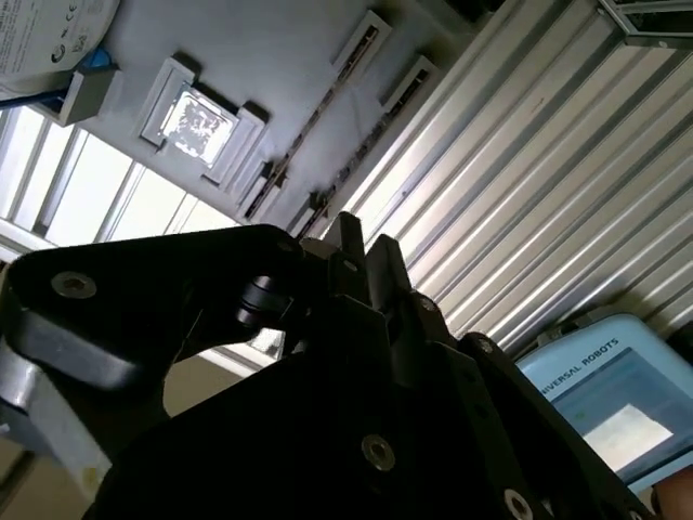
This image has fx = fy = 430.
Taking depth into account, the spot at (471, 117) and the spot at (332, 132) are 90 mm apart.
The distance from the camera to the spot at (348, 207) is 304 mm.
Comparing how far the spot at (233, 215) and the spot at (259, 81) are from the camera, the farther is the spot at (233, 215).
